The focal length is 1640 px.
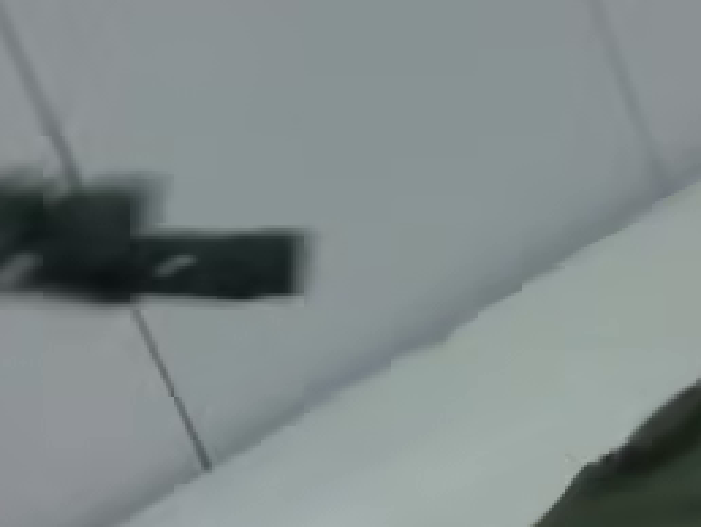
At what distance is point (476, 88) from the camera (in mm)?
1065

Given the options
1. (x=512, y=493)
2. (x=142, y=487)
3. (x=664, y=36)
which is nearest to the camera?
(x=512, y=493)

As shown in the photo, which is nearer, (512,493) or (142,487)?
(512,493)

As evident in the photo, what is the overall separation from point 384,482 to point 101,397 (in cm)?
21.6

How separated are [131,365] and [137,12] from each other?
20.5cm

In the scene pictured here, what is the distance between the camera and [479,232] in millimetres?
1067

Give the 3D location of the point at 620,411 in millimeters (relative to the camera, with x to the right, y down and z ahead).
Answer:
(124, 68, 761)

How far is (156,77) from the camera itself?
3.152ft

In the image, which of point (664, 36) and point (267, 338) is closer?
point (267, 338)

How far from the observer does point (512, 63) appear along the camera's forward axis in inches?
42.48

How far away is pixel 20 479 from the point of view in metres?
0.921

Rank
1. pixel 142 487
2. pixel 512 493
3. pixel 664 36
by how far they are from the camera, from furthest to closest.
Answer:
pixel 664 36, pixel 142 487, pixel 512 493

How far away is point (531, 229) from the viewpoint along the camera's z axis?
42.81 inches

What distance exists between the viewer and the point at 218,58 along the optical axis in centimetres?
97.9

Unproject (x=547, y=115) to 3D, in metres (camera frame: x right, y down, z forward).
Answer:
(0.130, -0.098, 1.093)

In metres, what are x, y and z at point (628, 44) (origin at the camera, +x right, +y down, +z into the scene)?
(0.189, -0.149, 1.124)

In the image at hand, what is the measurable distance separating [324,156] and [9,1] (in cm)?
21.4

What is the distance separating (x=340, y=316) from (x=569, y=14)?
262mm

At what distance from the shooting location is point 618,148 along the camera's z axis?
1121 millimetres

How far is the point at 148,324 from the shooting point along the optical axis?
3.148 ft

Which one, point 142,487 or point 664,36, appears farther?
point 664,36

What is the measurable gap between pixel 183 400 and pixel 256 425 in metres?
0.049

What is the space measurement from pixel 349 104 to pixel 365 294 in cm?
11.9
